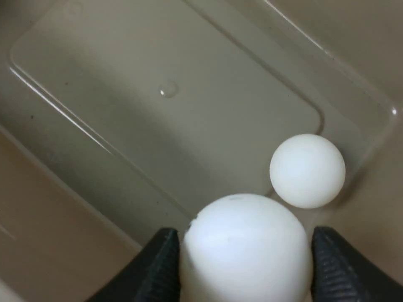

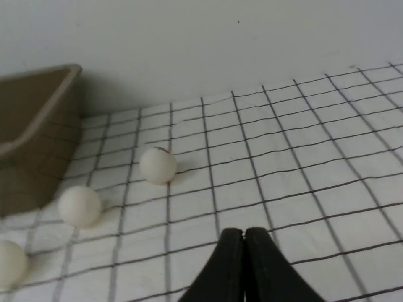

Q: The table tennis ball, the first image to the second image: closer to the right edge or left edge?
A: Left edge.
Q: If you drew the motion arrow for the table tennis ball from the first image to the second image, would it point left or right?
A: Left.
